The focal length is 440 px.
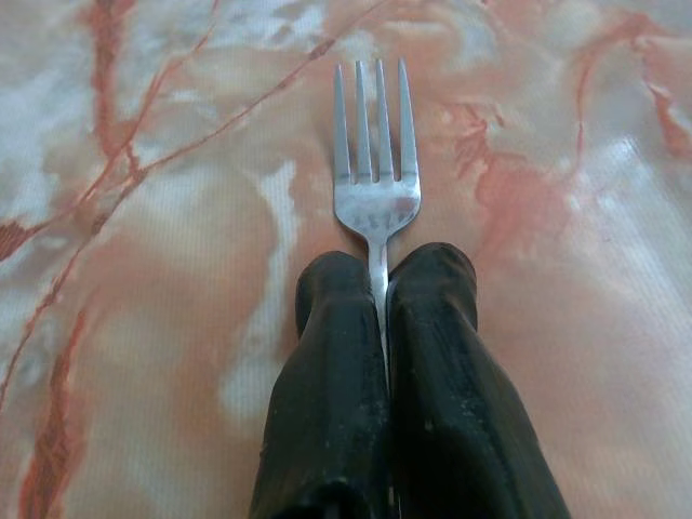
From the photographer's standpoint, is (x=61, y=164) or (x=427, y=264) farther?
(x=61, y=164)

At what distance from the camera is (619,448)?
0.282ft

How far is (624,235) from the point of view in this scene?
0.108 m

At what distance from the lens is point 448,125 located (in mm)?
132

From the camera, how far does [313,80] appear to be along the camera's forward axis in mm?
152

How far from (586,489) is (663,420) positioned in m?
0.021

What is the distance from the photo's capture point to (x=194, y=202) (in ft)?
0.434

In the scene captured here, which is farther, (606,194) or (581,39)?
(581,39)

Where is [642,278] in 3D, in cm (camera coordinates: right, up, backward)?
(6.9, -0.4, -10.2)

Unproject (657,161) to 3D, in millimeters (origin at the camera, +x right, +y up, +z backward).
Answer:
(83, 26, -117)

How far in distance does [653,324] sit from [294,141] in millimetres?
107

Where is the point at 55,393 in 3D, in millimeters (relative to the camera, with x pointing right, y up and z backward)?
(-72, -33, -109)

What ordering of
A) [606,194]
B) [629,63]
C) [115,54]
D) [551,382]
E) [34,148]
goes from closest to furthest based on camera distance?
[551,382] < [606,194] < [629,63] < [34,148] < [115,54]

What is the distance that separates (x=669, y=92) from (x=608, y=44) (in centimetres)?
2.6

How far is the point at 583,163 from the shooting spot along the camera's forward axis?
120mm

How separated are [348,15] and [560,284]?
128mm

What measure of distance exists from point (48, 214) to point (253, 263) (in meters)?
0.074

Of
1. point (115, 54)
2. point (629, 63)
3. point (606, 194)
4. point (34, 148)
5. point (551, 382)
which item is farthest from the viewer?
point (115, 54)

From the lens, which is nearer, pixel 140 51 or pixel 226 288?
pixel 226 288

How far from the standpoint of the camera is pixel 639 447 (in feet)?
0.281

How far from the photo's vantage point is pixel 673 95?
12.7 centimetres

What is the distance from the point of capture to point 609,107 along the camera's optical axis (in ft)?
0.421
